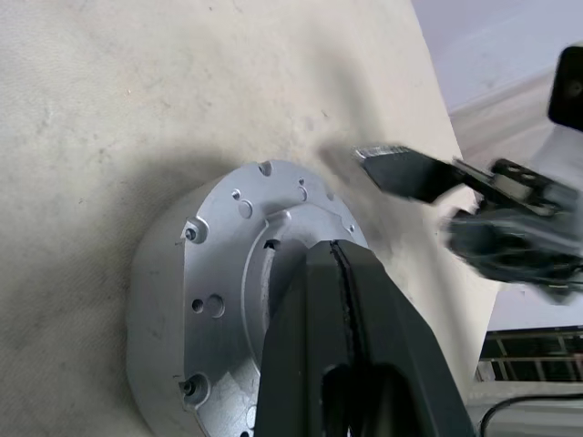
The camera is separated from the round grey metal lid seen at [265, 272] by 9.6cm.
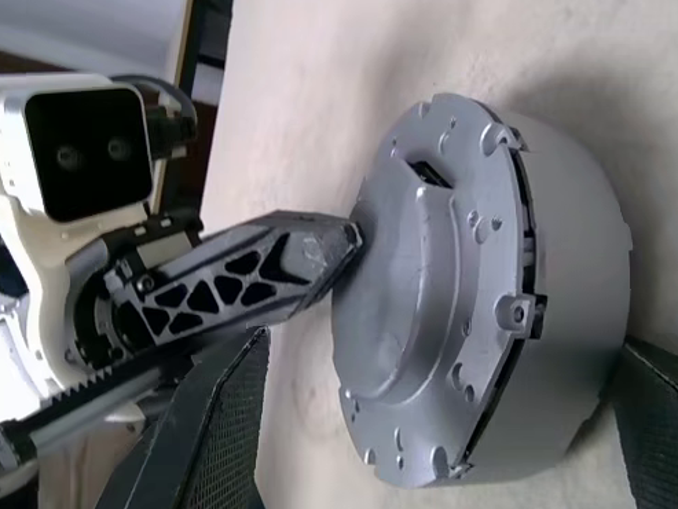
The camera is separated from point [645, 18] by 10.9cm.
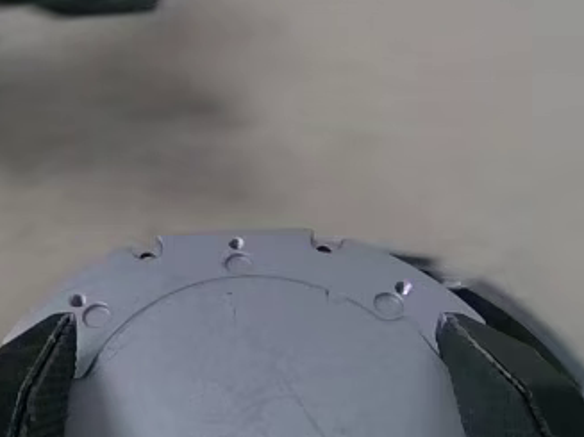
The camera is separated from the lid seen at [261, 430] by 9.2cm.
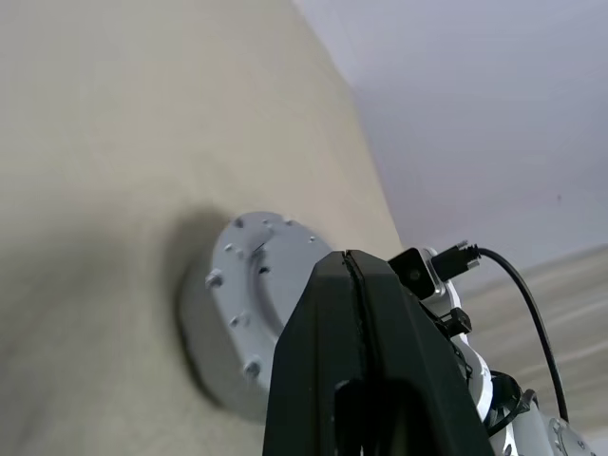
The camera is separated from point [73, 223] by 13.3cm.
